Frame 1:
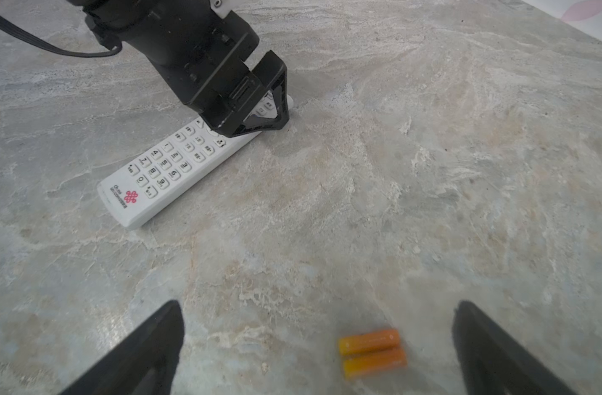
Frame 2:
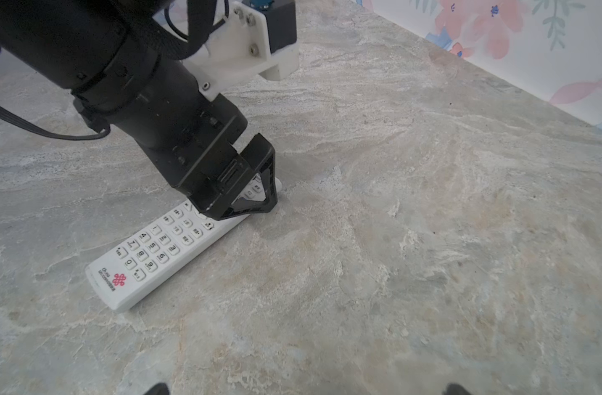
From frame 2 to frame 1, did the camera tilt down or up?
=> down
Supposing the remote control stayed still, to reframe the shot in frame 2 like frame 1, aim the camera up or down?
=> down
